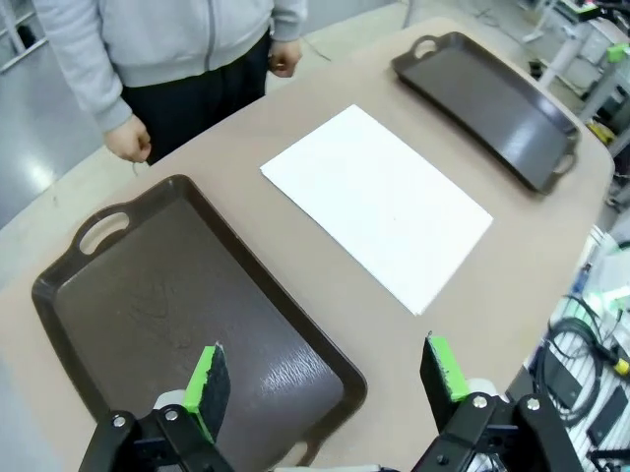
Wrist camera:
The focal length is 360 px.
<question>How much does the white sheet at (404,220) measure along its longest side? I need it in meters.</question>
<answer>0.303</answer>
